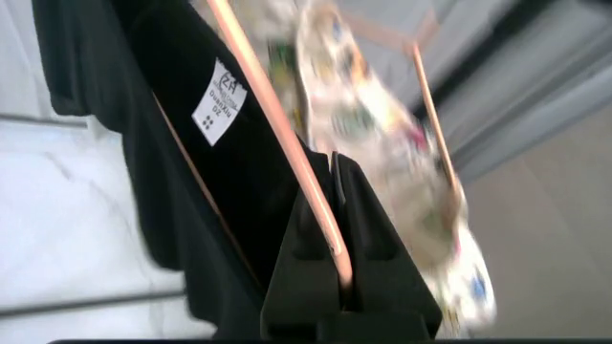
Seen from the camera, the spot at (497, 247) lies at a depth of 1.259 m.
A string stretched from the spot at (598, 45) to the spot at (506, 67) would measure 0.280 m.
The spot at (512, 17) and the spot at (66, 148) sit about 1.646 m from each other.
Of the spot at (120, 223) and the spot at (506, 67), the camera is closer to the spot at (120, 223).
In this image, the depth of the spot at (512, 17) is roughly 1.079 m.
